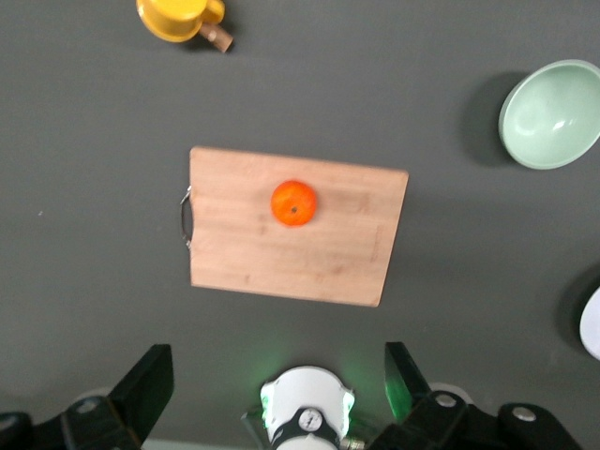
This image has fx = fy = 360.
1. Compute the depth of the orange at (x=294, y=197) in camera coordinates. No need to be exact.
511 mm
2. If I'm looking through this camera, how far away is the cutting board at (x=332, y=258)? No need to be exact.
604 mm
3. Before the grasp: does the cutting board at (x=332, y=258) fit within a 400 mm grip aperture? (Y/N)
Y
4. Before the grasp: does the orange at (x=294, y=197) fit within a 100 mm grip aperture? (Y/N)
Y
